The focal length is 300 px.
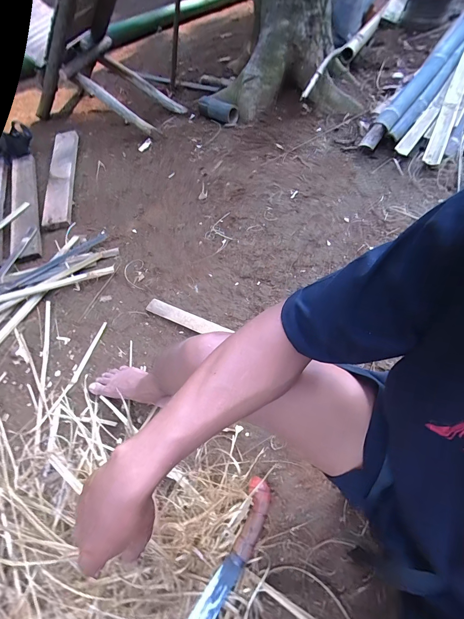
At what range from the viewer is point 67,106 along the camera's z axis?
5.965 feet

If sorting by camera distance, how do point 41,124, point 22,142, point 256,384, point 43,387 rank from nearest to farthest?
point 256,384
point 43,387
point 22,142
point 41,124

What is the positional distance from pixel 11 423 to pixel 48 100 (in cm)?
167.4

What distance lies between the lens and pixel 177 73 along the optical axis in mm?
1984

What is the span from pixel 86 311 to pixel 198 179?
2.463ft

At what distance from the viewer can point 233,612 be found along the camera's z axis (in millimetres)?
506

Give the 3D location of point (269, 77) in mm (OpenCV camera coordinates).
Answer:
(198, -1240, 1576)

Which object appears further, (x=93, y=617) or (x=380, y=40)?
(x=380, y=40)

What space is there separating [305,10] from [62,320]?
1803mm

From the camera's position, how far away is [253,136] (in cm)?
144.4

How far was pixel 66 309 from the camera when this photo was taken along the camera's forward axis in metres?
0.948

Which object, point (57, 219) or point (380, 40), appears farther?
point (380, 40)

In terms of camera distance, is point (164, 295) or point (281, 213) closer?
point (164, 295)

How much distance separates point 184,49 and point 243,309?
215.6 centimetres

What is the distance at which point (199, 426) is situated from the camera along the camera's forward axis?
27.9 centimetres

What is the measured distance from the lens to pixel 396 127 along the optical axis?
1106mm

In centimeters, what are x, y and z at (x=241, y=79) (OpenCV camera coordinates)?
(5.2, -130.5, 167.2)

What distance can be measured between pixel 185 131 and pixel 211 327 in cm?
124.1

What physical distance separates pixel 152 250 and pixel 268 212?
0.449 metres

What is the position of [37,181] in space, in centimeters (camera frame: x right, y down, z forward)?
(-90.7, -59.8, 137.6)

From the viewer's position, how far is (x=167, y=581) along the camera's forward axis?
512 mm

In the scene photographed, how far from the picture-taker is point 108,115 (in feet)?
5.578

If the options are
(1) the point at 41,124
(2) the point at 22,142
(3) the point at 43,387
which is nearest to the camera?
(3) the point at 43,387
